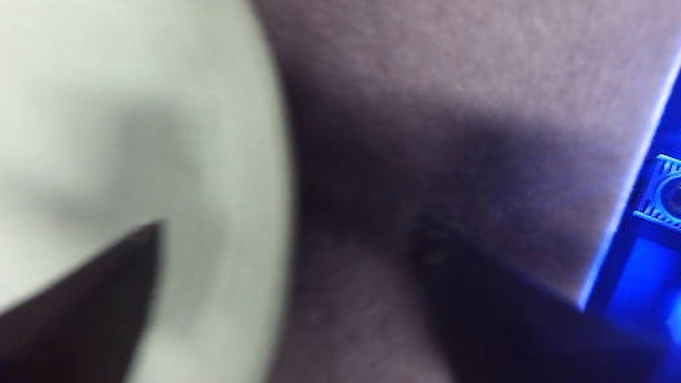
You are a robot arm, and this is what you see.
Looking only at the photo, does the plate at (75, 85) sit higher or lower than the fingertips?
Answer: higher
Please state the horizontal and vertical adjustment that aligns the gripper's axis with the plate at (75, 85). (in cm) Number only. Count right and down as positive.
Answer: (-6.2, -2.1)
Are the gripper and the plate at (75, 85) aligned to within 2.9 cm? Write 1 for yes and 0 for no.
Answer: 0
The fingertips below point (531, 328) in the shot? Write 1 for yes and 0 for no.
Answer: 0
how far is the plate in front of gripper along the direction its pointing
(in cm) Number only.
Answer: 4.8
